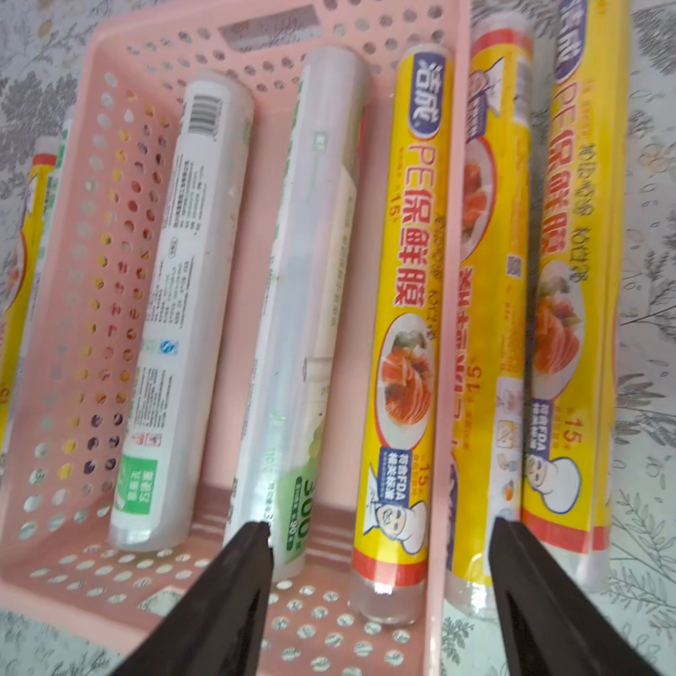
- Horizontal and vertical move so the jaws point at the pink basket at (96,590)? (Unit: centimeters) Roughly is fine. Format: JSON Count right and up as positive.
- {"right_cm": -16, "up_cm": -13}
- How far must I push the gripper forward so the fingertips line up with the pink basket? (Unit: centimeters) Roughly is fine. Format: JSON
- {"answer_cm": 7}
